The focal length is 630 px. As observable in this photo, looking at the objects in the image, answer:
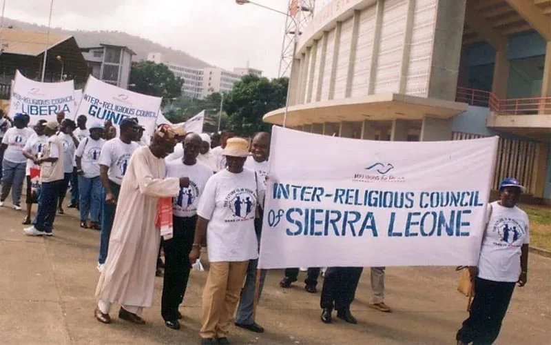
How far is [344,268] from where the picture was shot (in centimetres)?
614

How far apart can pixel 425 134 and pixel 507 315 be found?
16.0m

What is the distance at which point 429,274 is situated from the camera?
30.4ft

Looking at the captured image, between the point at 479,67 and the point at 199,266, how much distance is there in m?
25.7

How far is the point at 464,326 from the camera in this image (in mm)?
5492

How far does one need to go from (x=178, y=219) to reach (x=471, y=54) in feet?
90.0

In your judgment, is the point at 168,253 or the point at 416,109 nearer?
the point at 168,253

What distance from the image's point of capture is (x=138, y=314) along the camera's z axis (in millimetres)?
5418

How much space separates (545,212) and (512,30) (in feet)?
30.7

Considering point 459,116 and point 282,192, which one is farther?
point 459,116

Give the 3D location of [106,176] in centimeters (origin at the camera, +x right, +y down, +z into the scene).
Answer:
(-174, 4, 650)

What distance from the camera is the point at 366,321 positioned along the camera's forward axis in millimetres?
6305

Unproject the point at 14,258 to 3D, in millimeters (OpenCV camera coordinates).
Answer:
(-2966, 973, 7191)

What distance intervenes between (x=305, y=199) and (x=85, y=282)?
2586mm

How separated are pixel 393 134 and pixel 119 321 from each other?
70.4 ft

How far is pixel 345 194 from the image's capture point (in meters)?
5.72

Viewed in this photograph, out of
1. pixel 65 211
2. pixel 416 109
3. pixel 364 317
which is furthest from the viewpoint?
pixel 416 109

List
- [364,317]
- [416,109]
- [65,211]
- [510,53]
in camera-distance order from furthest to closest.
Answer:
[510,53] → [416,109] → [65,211] → [364,317]

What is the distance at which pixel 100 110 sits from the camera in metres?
11.4

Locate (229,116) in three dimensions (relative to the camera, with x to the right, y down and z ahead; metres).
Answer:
(-3.91, -4.73, 54.06)

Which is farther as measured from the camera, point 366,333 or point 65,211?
point 65,211

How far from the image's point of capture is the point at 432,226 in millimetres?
5949

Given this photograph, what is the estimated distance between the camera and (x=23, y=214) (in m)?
10.2
